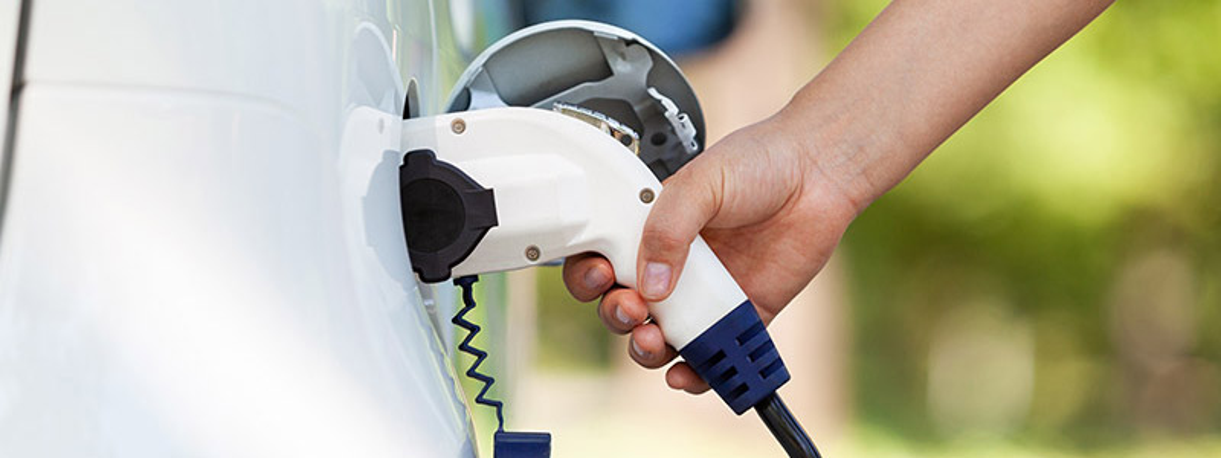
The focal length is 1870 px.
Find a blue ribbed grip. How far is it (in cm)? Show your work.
Position in the image: (737, 359)
Opposite edges: (716, 322), (762, 399)
Span in pixels = sqrt((762 - 716)^2 + (399 - 322)^2) = 90 px
Actual span: about 4.9 cm
Depth = focal length * actual span / span in pixels = 1870 * 4.9 / 90 = 101.8 cm
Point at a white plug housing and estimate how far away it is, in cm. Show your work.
Position in the image: (570, 205)
Opposite edges: (408, 119), (731, 309)
Span in pixels = sqrt((731 - 408)^2 + (309 - 119)^2) = 375 px
Actual span: about 18.9 cm
Depth = focal length * actual span / span in pixels = 1870 * 18.9 / 375 = 94.2 cm
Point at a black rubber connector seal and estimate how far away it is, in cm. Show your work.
Position in the image: (441, 214)
Opposite edges: (429, 150), (449, 277)
Span in pixels = sqrt((449 - 429)^2 + (277 - 150)^2) = 129 px
Actual span: about 6.3 cm
Depth = focal length * actual span / span in pixels = 1870 * 6.3 / 129 = 91.3 cm
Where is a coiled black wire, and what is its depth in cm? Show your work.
Position in the image: (475, 351)
Opposite edges: (460, 277), (496, 431)
Span in pixels = sqrt((496 - 460)^2 + (431 - 277)^2) = 158 px
Actual span: about 8.2 cm
Depth = focal length * actual span / span in pixels = 1870 * 8.2 / 158 = 97.1 cm
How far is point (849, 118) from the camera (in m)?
1.171
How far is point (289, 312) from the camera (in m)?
0.769
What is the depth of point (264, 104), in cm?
75.9
